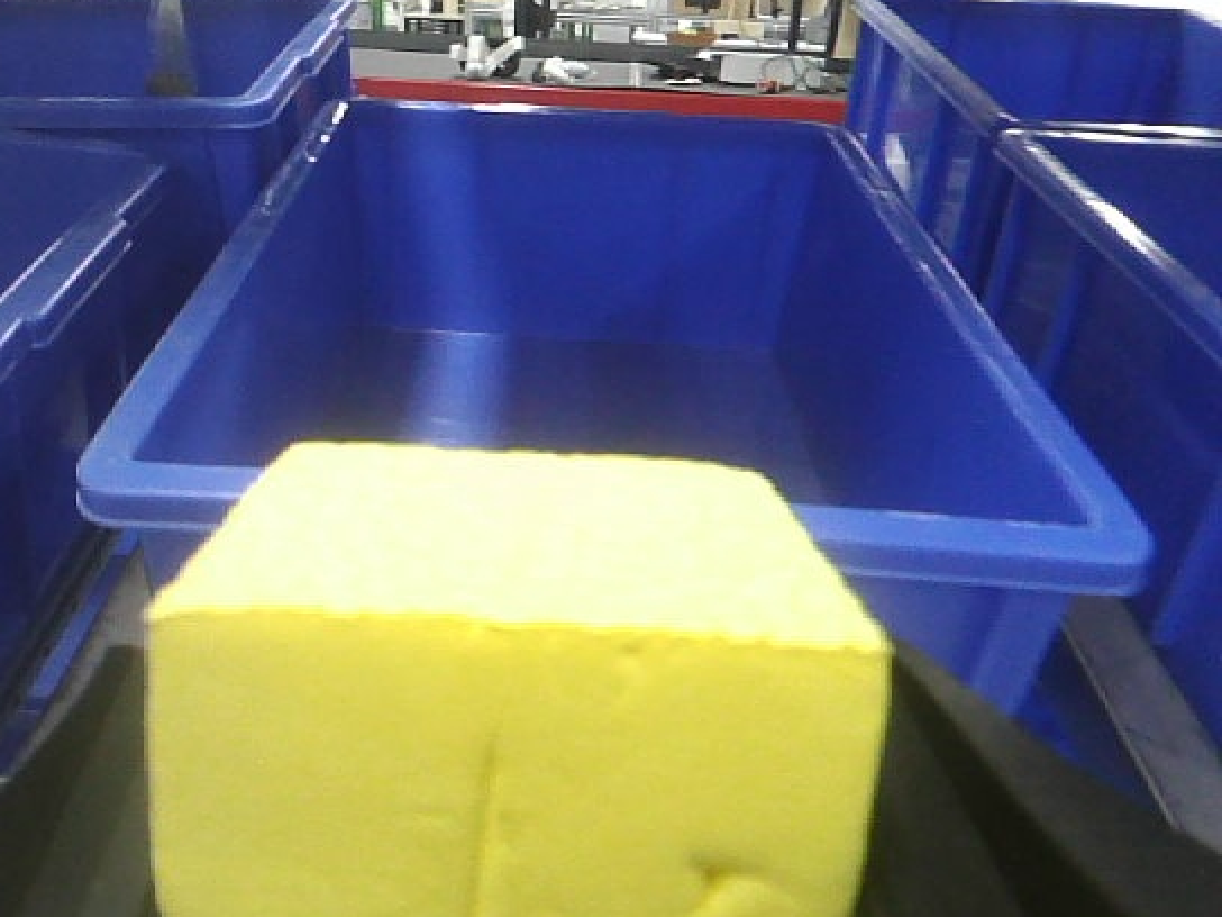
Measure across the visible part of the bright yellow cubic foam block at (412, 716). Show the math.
Actual size ≈ 5.1 cm
Endpoints: (149, 716), (883, 716)
Apparent size = 883 − 149 = 734 px
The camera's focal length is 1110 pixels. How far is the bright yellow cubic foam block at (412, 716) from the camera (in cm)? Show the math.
Distance from the camera = focal length × actual size / apparent size = 1110 × 5.1 / 734 = 7.7 cm
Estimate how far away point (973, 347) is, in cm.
45.2
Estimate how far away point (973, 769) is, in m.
0.08
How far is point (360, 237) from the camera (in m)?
0.78
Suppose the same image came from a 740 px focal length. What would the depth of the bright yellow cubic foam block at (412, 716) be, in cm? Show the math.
Distance from the camera = focal length × actual size / apparent size = 740 × 5.1 / 734 = 5.1 cm
